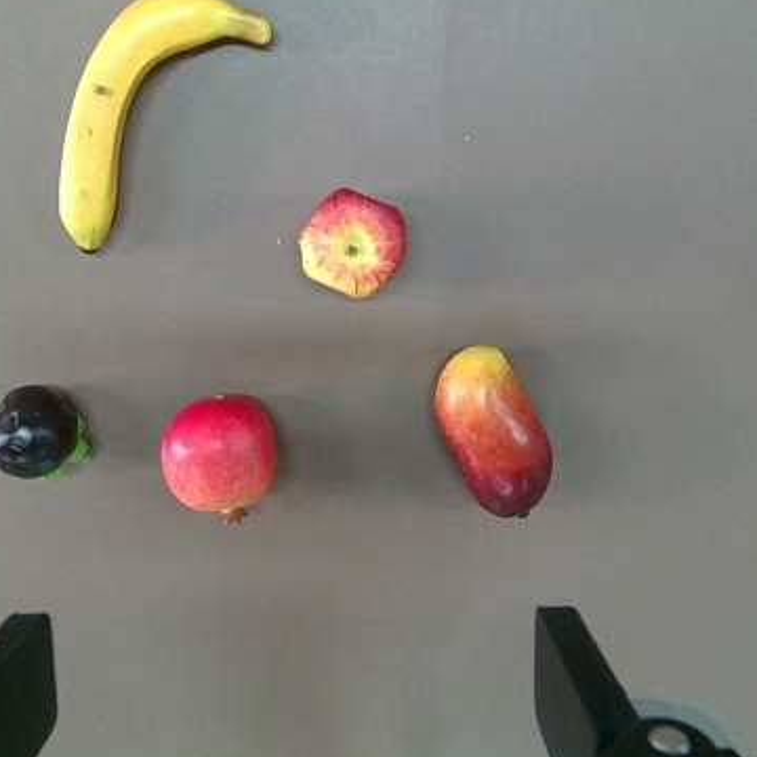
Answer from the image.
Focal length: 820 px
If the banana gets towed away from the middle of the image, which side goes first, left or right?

Left.

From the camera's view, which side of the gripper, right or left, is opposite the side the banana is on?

Right.

